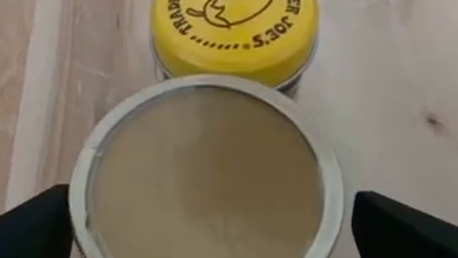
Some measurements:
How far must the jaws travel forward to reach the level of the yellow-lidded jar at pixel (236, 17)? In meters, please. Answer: Estimated 0.031 m.
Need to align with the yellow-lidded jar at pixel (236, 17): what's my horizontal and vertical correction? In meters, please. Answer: The move is 0.007 m to the right and 0.042 m up.
